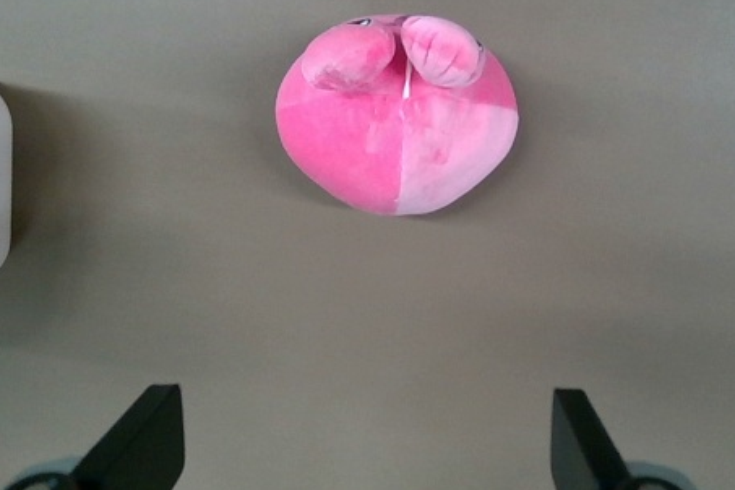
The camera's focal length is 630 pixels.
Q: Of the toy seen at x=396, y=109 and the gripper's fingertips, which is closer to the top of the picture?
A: The toy seen at x=396, y=109.
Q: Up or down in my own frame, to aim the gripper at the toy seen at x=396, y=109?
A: Up.
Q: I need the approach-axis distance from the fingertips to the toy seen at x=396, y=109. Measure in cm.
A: 26.2 centimeters.
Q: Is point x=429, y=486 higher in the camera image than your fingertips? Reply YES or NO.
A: NO.
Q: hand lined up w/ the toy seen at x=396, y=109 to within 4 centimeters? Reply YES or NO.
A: NO.
